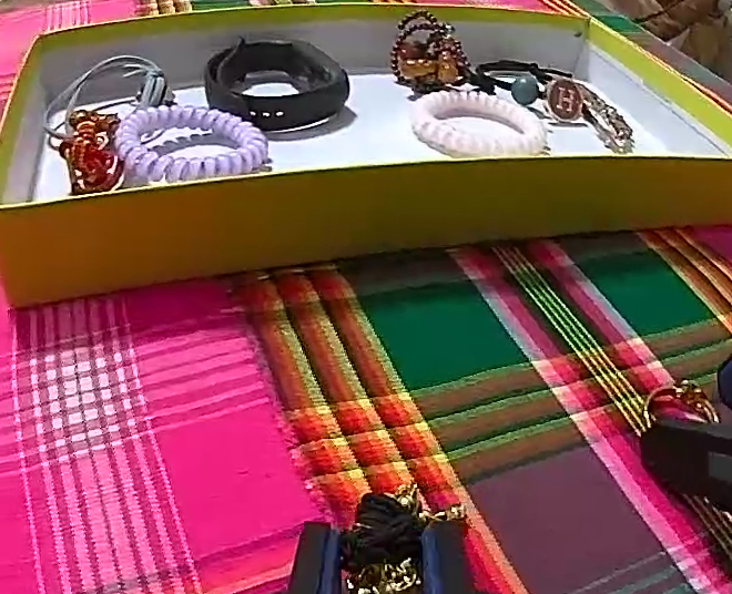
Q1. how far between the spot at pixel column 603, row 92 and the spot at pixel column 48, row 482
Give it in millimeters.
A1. 319 mm

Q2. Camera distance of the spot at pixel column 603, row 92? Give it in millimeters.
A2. 338 mm

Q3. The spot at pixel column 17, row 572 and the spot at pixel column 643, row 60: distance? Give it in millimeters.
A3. 332 mm

